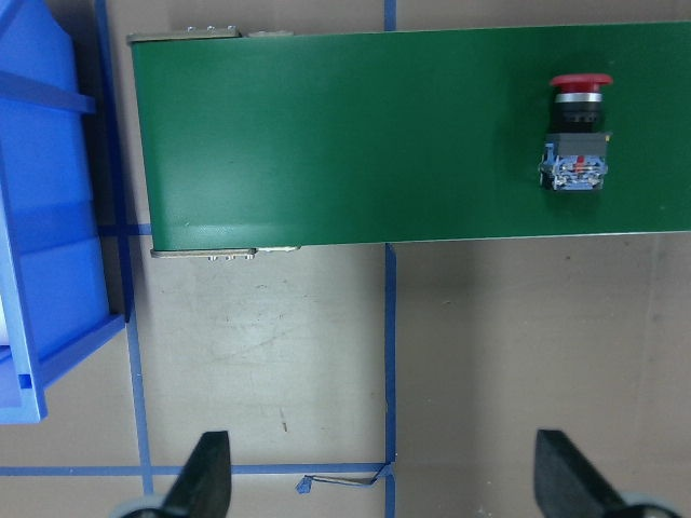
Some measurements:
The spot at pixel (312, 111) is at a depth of 0.362 meters.
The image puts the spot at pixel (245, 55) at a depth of 0.354 meters.
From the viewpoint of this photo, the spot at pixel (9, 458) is 0.489 meters away.
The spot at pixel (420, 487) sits 0.493 meters from the camera.
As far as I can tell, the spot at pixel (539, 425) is 0.481 meters from the camera.
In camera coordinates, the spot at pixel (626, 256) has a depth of 0.451 meters.
